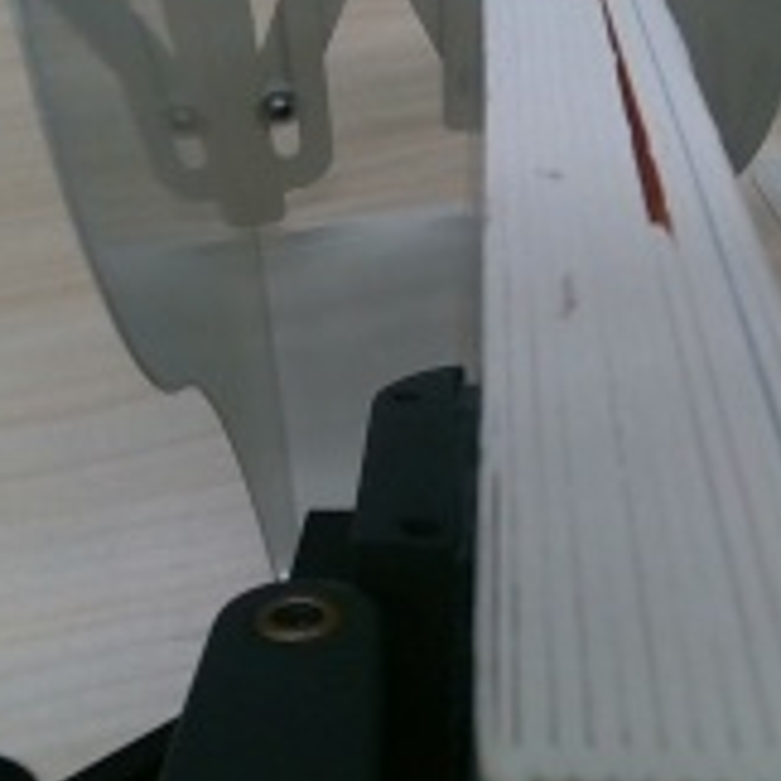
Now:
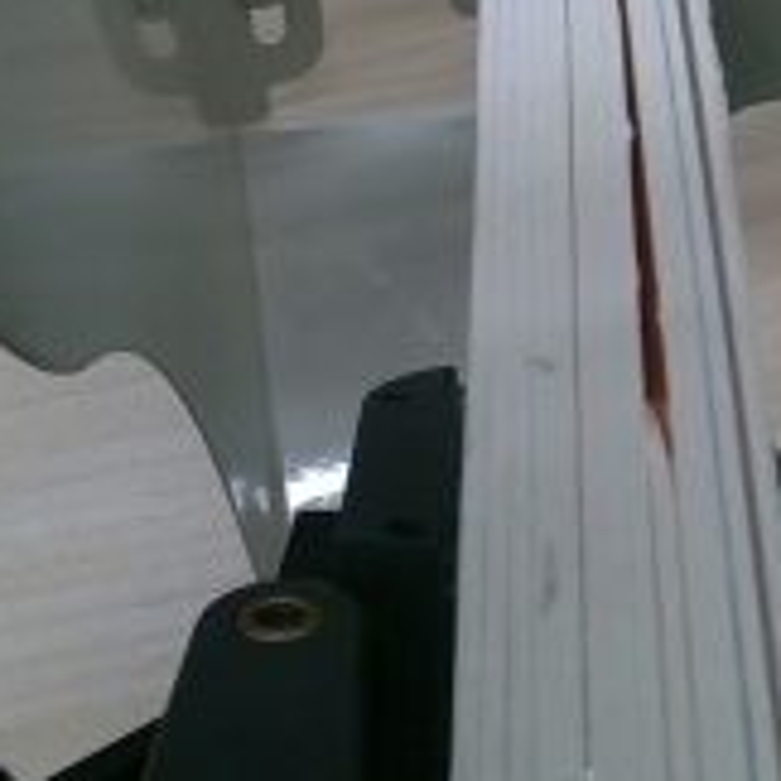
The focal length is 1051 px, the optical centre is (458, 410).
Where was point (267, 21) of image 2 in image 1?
[285, 137]
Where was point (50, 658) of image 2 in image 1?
[95, 686]
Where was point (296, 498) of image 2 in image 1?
hidden
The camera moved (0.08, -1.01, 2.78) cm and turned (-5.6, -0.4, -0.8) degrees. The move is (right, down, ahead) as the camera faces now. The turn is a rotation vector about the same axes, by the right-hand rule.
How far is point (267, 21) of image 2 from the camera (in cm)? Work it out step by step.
Match in image 1: (285, 137)
Lens distortion: small
Corrected for the turn = (285, 137) rotated by (5.6, 0.4, 0.8) degrees = (292, 22)
Disparity in x = 292 - 267 = 25 px
Pixels from centre = 292 - 458 = -166 px
Depth = (focal length * move right - pixels from centre * move ahead) / disparity = (1051 * 0.08 - (-166) * 2.78) / 25 = (84.08 - (-461.48)) / 25 = 545.56 / 25 = 21.8 cm
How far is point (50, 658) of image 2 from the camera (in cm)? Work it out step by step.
Match in image 1: (95, 686)
Lens distortion: small
Corrected for the turn = (95, 686) rotated by (5.6, 0.4, 0.8) degrees = (107, 573)
Disparity in y = 573 - 658 = -85 px
Pixels from centre = 573 - 410 = 163 px
Depth = (focal length * move down - pixels from centre * move ahead) / disparity = (1051 * (-1.01) - 163 * 2.78) / (-85) = (-1061.51 - 453.14) / (-85) = -1514.65 / (-85) = 17.8 cm
